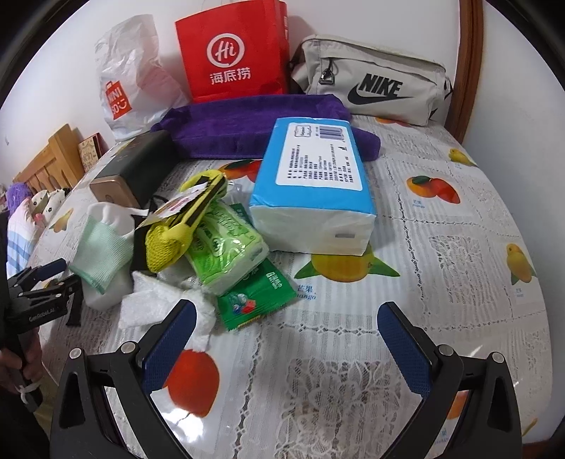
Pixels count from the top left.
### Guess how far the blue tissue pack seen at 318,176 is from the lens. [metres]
Around 0.156 metres

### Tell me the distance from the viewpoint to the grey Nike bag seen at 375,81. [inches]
Around 12.7 inches

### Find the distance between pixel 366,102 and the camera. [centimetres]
Around 35.8 centimetres

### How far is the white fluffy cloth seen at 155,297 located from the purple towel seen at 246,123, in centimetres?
Around 34.3 centimetres

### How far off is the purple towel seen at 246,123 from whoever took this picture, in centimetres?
Around 36.2 centimetres

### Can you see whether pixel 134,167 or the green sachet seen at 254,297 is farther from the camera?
Pixel 134,167

